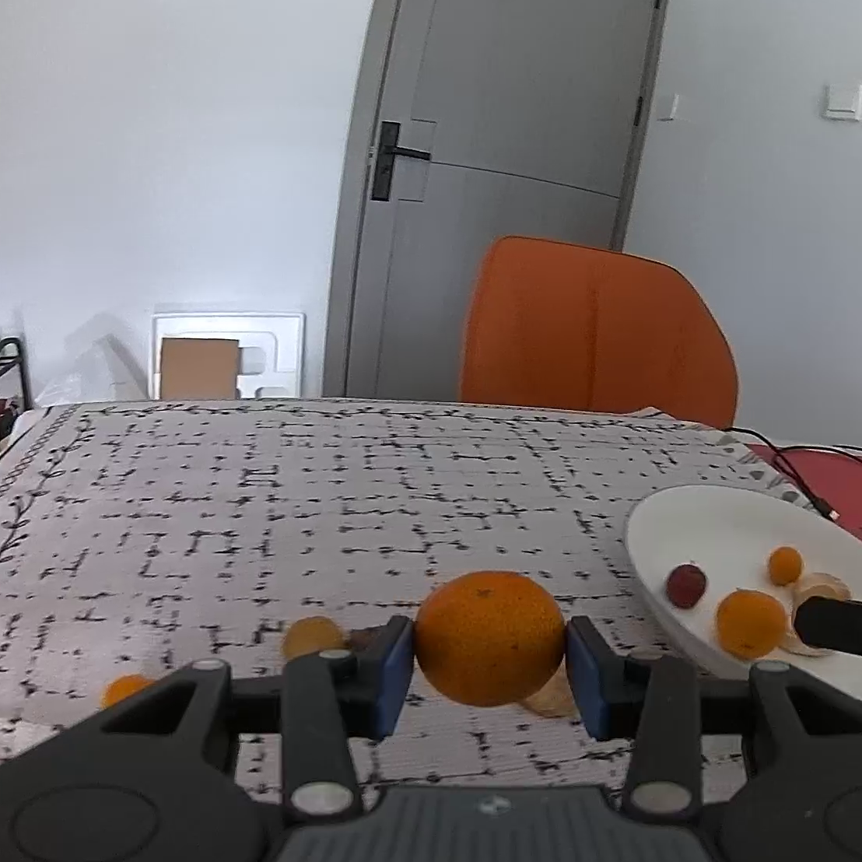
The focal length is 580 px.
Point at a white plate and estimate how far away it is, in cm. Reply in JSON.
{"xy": [716, 528], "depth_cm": 36.6}
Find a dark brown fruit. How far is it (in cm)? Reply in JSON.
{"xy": [686, 584], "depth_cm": 30.5}
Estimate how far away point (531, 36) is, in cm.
130.1
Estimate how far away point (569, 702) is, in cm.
23.7
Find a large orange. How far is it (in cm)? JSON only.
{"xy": [488, 630], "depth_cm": 13.8}
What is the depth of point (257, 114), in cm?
123.8
